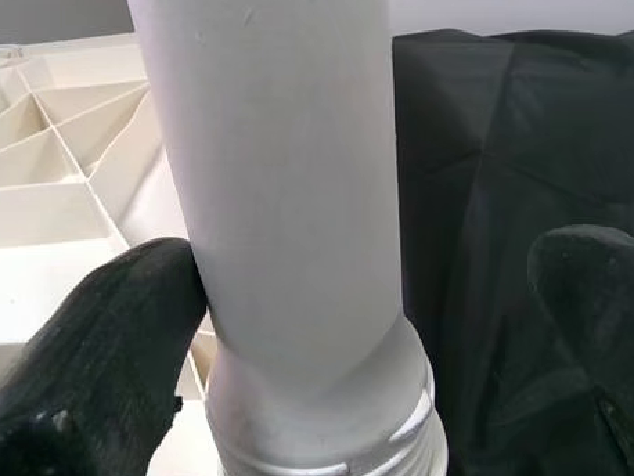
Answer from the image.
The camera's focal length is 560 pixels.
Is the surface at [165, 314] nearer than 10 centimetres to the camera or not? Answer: Yes.
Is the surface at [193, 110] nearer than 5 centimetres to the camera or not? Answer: No.
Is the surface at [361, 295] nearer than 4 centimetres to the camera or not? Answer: No.
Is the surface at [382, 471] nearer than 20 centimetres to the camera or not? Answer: Yes.
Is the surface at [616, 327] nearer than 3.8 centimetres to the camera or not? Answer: No.
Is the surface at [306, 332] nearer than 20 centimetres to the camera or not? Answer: Yes.
